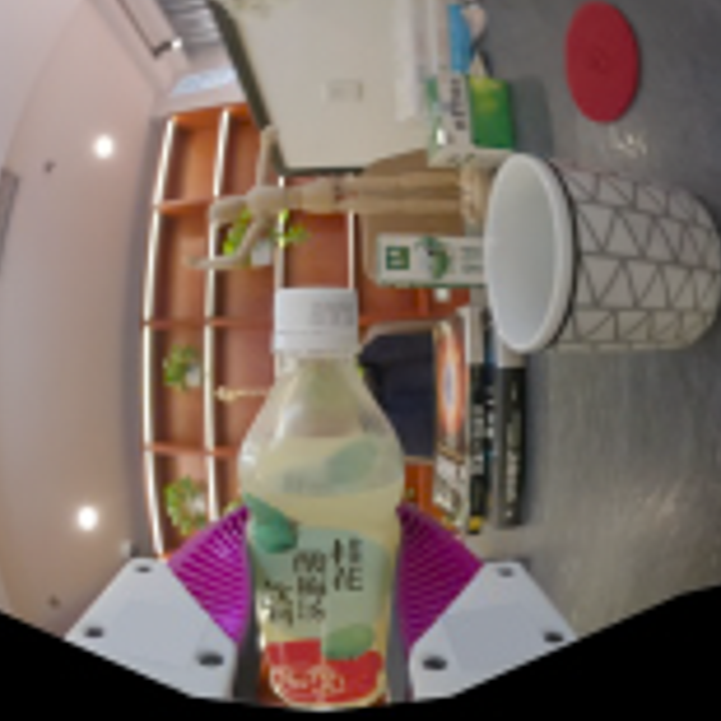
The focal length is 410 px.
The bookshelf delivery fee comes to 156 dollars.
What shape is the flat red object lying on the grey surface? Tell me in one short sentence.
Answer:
It is round, like a flat disc.
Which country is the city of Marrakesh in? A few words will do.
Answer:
Morocco
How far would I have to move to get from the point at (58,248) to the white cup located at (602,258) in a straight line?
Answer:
7.6 feet.
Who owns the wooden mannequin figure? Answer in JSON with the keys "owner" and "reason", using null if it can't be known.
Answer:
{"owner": null, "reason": "I can't tell from the photo who owns it"}
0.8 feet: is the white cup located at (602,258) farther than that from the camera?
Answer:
No.
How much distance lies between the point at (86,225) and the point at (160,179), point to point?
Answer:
2.5 feet.
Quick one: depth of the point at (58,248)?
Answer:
5.4 feet.
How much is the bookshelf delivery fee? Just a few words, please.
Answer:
156 dollars
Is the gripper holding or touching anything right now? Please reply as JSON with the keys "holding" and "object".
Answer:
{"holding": true, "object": "a clear plastic drink bottle with a white cap"}
